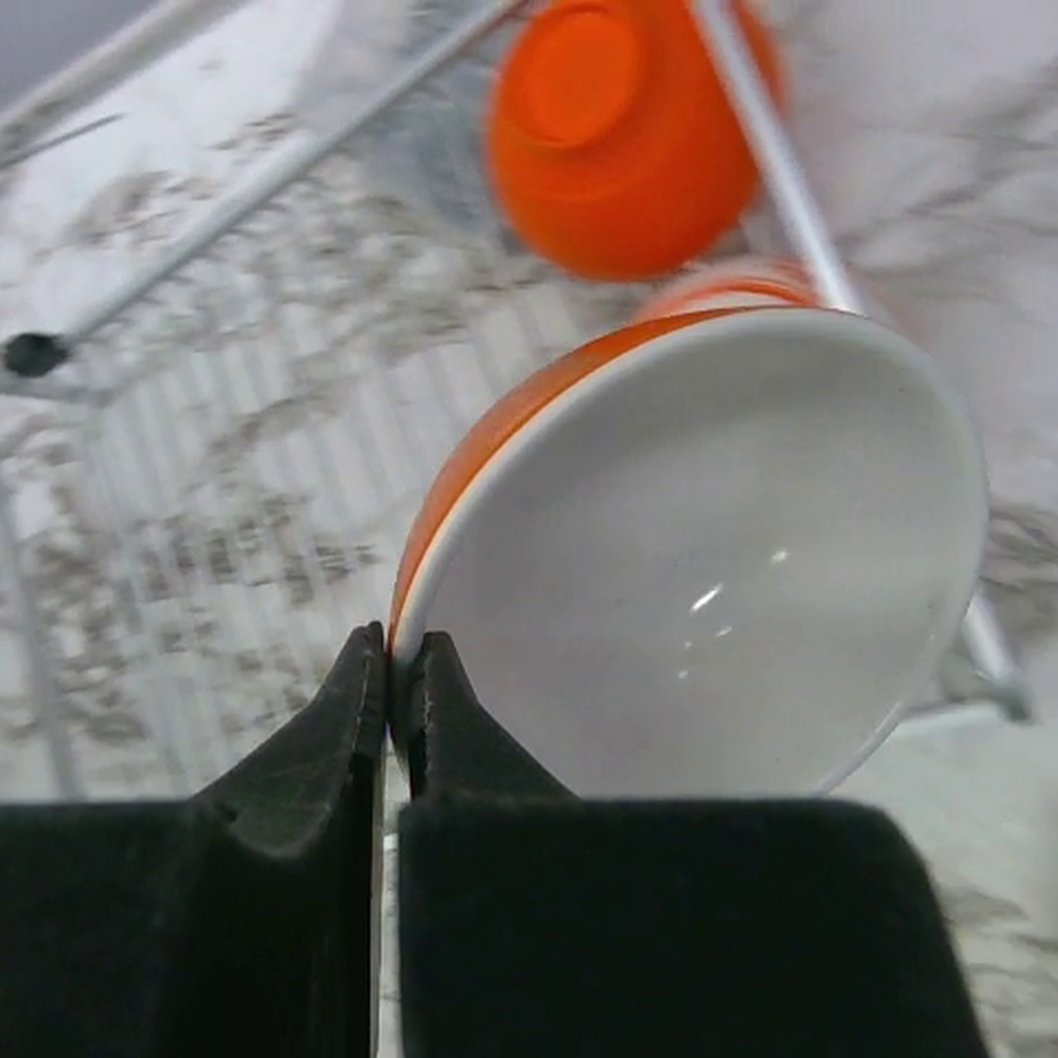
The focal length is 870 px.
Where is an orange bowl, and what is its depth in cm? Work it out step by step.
Location: (624, 166)
Edge pixels: (497, 184), (722, 89)
Apparent size = √((722 - 497)² + (184 - 89)²) = 244 px
Actual size ≈ 8.4 cm
Distance = focal length · actual size / apparent size = 870 · 8.4 / 244 = 30.0 cm
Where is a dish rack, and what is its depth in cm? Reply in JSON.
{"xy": [261, 406], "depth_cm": 49.1}
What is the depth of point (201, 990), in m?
0.040
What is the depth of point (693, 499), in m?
0.170
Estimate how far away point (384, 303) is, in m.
0.447
